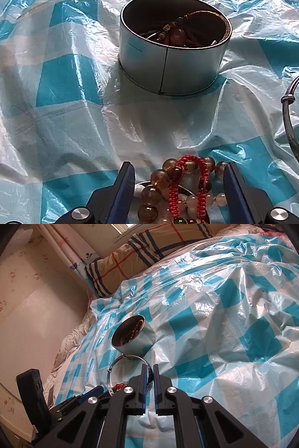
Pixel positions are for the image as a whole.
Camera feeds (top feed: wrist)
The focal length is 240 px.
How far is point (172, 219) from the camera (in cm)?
12.4
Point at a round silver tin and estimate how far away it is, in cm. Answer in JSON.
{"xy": [173, 51], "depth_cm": 17.0}
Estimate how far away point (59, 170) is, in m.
0.139
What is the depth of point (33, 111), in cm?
15.8
